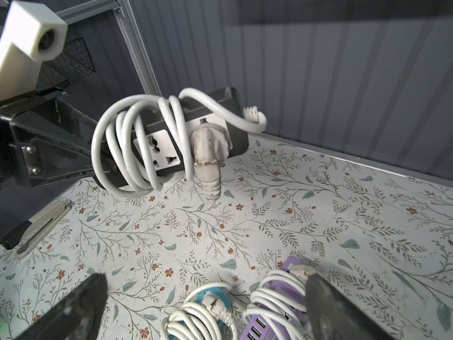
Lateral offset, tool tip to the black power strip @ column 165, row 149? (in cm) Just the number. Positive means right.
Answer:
-3.7
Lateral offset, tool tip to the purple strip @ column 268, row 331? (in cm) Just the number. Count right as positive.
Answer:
7.9
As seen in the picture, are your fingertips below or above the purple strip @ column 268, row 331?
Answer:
above
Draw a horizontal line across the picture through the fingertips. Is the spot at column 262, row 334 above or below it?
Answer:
below
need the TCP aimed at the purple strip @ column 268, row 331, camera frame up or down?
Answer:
down
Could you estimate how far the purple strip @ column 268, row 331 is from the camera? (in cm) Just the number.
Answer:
26.8
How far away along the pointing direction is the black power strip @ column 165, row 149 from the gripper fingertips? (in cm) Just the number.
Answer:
9.9
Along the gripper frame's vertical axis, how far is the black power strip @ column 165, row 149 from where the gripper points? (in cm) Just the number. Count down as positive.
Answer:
-2.5
